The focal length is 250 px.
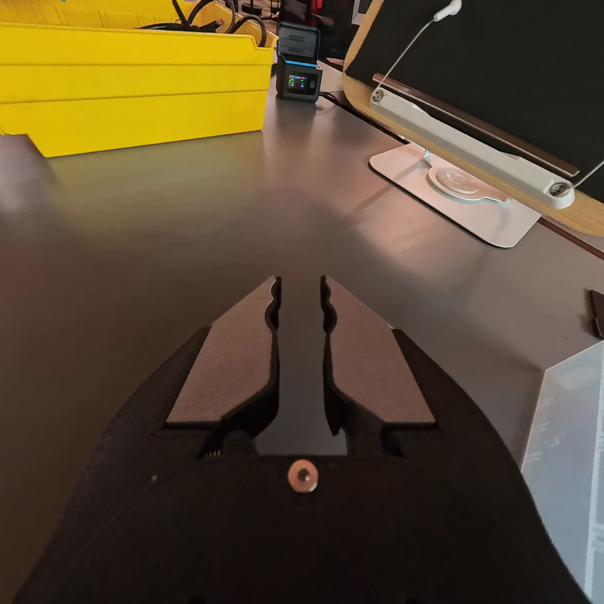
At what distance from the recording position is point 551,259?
30.8 centimetres

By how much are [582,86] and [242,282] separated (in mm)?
315

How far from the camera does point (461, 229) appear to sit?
0.314 m

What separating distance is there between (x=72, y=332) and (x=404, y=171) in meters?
0.424

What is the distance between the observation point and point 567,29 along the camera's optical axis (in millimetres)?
202

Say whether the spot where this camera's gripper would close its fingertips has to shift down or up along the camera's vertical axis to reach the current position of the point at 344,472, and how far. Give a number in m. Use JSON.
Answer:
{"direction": "down", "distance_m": 0.048}

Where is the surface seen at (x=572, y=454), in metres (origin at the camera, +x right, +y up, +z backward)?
(0.147, -0.082, -0.137)

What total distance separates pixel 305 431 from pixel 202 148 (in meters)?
0.353

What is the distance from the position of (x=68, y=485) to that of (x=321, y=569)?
0.156 metres

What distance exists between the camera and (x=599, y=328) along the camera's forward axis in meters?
0.246

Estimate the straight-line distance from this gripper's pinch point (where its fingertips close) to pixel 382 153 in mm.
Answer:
348

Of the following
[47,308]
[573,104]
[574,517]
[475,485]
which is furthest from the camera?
[573,104]

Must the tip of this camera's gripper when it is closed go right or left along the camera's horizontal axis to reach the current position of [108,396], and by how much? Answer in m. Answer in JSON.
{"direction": "left", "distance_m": 0.115}

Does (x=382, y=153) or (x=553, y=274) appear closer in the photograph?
(x=553, y=274)

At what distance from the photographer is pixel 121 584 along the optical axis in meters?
0.038

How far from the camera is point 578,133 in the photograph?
0.675 ft

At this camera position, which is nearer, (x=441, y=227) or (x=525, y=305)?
(x=525, y=305)

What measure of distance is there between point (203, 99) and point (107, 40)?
0.098m

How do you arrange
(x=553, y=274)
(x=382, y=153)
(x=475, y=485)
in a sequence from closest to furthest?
(x=475, y=485)
(x=553, y=274)
(x=382, y=153)

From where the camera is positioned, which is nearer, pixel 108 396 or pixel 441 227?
pixel 108 396

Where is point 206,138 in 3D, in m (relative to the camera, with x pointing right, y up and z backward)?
(-0.130, 0.222, -0.345)

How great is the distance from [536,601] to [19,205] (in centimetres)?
36.5

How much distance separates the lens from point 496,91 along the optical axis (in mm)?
228

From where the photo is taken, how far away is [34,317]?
17.1cm

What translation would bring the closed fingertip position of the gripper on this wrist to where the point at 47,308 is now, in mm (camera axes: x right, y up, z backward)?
(-176, -19, -23)

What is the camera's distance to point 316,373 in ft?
0.592

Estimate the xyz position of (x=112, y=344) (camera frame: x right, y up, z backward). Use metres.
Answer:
(-0.127, -0.028, -0.169)
